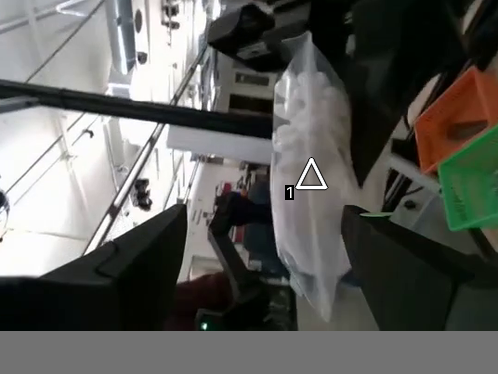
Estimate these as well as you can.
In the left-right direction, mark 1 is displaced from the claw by 2 cm to the right.
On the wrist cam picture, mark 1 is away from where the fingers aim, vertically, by 1 cm up.
